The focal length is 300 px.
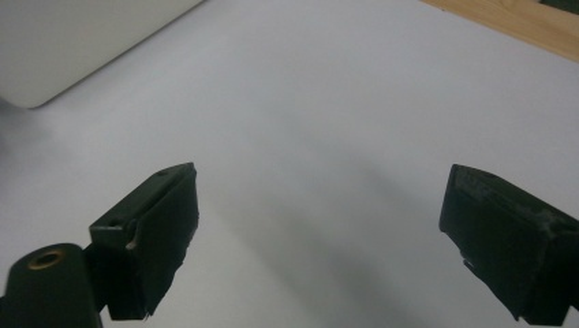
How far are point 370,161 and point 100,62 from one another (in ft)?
0.922

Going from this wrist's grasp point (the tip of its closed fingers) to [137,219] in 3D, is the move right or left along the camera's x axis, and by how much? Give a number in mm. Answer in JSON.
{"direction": "left", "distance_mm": 42}

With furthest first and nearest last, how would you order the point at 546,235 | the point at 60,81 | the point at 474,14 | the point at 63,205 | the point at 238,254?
the point at 474,14 → the point at 60,81 → the point at 63,205 → the point at 238,254 → the point at 546,235

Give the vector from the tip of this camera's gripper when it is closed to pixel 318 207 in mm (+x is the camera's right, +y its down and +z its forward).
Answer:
(13, 25, 106)

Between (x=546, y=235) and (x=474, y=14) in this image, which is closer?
(x=546, y=235)

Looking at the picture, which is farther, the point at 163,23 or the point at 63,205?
the point at 163,23

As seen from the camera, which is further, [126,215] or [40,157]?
[40,157]

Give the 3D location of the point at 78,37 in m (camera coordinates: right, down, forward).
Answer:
(-0.192, -0.115, 0.269)

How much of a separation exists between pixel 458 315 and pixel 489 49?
0.784ft

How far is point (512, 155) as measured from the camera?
0.737 feet

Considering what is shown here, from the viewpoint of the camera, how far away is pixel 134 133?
0.869ft

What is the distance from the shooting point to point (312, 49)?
0.972 ft

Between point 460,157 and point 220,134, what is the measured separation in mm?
194

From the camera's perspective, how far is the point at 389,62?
280mm

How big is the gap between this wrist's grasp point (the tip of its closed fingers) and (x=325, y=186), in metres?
0.115

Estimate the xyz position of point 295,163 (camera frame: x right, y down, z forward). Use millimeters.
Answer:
(5, 0, 237)

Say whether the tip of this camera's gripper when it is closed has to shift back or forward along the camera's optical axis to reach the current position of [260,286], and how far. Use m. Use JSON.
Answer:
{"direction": "forward", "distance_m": 0.083}

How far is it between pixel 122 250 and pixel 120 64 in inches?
12.17

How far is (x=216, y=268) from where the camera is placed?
0.203m

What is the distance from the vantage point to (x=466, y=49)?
0.280 metres

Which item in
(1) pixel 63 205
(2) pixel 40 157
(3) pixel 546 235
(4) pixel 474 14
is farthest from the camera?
(4) pixel 474 14

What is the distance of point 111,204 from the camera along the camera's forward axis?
0.233 m

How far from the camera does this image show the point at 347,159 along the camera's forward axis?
0.770 ft

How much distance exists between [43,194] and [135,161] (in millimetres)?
78

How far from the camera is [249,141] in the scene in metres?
0.250

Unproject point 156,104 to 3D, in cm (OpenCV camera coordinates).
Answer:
(-12.5, -5.6, 27.9)
